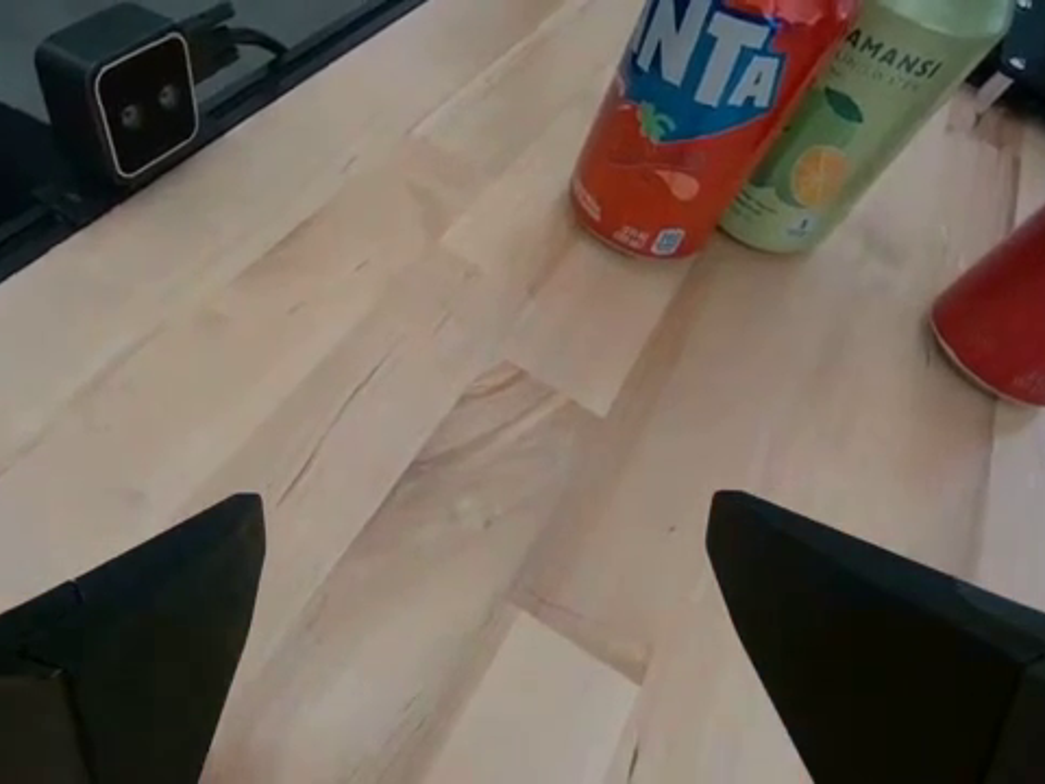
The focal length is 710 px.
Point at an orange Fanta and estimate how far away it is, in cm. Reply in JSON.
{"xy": [726, 57], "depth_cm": 22.6}
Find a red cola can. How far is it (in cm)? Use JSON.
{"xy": [1030, 316], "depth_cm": 27.4}
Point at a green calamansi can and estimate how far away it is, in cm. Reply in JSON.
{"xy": [919, 42], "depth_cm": 22.8}
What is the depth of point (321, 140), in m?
0.312
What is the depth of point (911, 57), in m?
0.232
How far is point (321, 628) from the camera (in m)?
0.195
